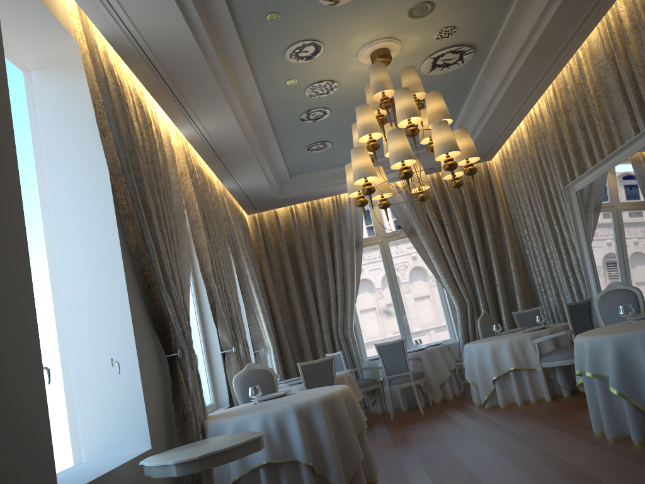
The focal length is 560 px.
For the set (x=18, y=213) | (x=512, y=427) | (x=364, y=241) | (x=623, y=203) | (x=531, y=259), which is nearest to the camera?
(x=18, y=213)

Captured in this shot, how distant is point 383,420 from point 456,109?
191 inches

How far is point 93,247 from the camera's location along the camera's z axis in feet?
14.8

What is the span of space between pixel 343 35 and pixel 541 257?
5968mm

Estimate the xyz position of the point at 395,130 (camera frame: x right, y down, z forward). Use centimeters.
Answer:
(71, -109, 545)

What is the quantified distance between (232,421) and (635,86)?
5.43 m

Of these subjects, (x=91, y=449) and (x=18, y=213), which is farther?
(x=91, y=449)

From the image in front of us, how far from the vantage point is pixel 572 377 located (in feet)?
23.1

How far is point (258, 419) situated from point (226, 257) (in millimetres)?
3685

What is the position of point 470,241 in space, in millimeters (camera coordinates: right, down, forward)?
(2908, -19, 10997)

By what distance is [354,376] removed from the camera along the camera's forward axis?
9.50 meters

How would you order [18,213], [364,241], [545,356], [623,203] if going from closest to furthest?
1. [18,213]
2. [623,203]
3. [545,356]
4. [364,241]

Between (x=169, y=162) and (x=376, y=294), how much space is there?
1196 cm

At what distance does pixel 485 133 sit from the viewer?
9.28 meters

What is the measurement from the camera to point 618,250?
21.7 feet

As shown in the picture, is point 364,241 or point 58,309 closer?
point 58,309

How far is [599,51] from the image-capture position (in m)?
6.73

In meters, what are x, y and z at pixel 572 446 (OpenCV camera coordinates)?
(2.05, 1.68, 4.59)

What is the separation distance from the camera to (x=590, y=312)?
673 centimetres

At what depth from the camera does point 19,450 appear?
2642 mm

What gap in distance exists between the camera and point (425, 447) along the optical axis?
5800mm

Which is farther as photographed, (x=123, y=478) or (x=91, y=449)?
(x=91, y=449)

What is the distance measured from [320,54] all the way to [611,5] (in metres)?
3.13
